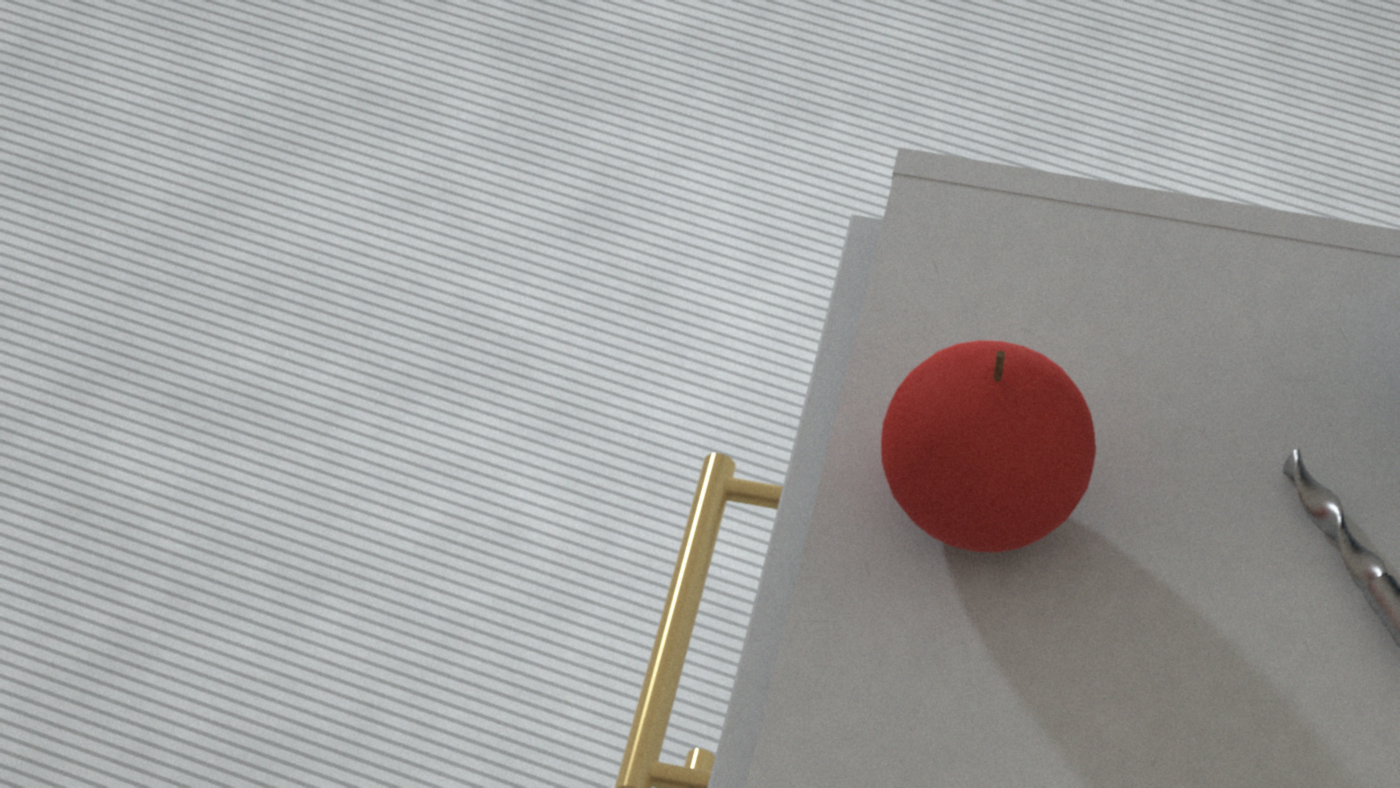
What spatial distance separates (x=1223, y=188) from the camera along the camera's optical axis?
2.147m

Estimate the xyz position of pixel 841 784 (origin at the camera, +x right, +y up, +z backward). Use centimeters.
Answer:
(3.9, -10.9, -103.2)

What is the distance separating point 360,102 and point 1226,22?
0.526 metres

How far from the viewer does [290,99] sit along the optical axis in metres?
2.169

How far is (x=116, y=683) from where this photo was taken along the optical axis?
6.131ft

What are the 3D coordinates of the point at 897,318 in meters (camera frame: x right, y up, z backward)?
(0.062, 0.024, -1.157)

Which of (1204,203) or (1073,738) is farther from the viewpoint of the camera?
(1204,203)

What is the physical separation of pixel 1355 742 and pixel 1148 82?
1.195 m

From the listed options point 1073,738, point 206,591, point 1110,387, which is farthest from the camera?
point 206,591

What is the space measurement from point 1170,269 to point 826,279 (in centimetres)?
91.1

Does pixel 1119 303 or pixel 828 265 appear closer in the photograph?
pixel 1119 303

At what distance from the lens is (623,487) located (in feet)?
6.468

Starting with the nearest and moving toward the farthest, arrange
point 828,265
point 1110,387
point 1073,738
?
point 1073,738 < point 1110,387 < point 828,265

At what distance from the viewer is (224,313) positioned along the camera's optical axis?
6.720 feet

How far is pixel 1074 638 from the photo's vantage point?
1071 mm

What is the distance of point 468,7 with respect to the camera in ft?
7.317

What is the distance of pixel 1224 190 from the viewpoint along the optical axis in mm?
2146

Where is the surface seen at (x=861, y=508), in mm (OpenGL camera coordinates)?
(48, -34, -1103)

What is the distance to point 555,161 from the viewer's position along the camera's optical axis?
2.141m

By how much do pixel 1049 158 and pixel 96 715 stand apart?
660 mm

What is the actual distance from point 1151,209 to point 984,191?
5.4cm

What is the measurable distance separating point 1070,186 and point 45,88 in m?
1.096

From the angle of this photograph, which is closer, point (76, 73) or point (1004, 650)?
point (1004, 650)
